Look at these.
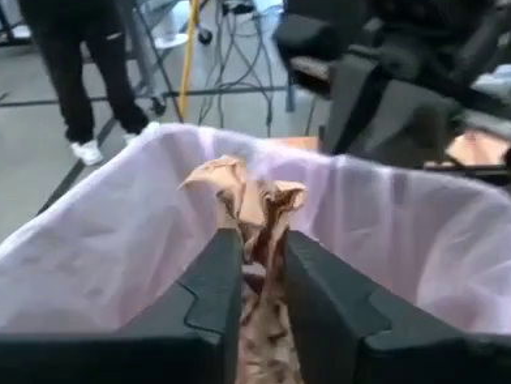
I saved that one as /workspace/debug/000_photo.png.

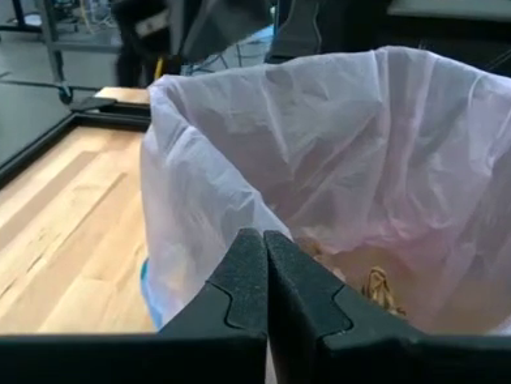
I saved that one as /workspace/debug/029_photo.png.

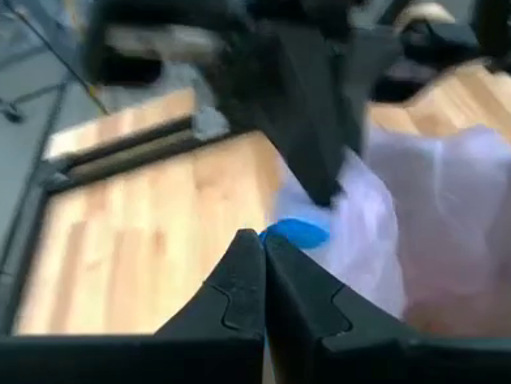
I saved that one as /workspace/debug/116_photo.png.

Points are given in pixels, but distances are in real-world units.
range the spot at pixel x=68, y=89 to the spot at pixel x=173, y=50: 287.2cm
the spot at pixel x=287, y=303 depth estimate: 7.5cm
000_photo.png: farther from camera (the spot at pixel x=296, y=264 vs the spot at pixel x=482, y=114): the spot at pixel x=482, y=114
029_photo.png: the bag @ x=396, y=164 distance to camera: 28.1cm
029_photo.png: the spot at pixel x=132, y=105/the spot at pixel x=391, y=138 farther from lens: the spot at pixel x=132, y=105
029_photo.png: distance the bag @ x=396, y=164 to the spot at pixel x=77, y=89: 305.9cm
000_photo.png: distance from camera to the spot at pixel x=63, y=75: 187.2cm
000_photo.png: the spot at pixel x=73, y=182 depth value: 206.1cm
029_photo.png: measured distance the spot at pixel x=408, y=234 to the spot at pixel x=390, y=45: 70.1cm
